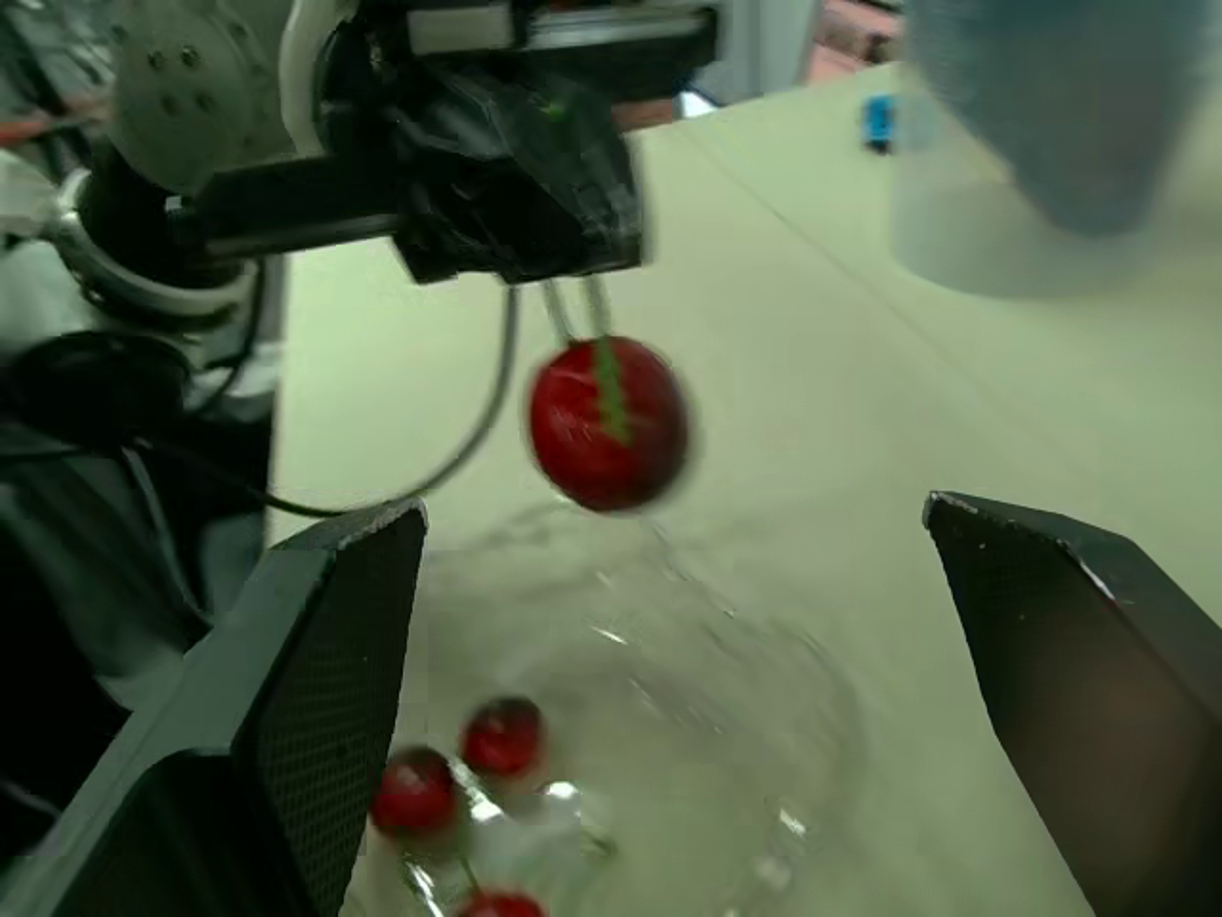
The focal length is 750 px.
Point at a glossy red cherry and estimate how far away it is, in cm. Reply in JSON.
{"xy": [503, 744], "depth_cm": 26.6}
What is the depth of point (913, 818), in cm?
23.8
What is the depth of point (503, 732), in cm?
26.7
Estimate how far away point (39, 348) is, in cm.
27.0
